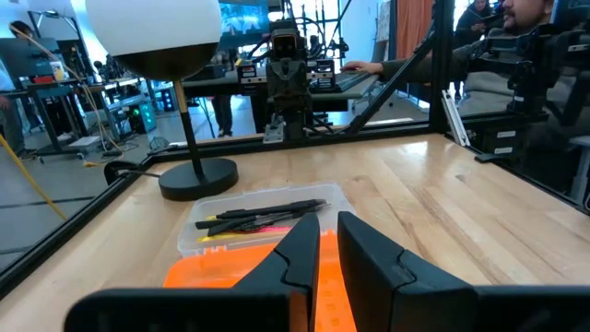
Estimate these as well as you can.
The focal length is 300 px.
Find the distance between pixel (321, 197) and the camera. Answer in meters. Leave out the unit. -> 0.466
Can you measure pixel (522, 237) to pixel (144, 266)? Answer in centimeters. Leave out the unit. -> 47.2
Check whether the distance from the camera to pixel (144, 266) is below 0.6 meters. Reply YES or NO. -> YES
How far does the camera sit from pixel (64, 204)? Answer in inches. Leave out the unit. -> 104.8
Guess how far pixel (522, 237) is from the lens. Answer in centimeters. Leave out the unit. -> 35.7
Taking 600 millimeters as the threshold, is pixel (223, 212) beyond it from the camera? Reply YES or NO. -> NO
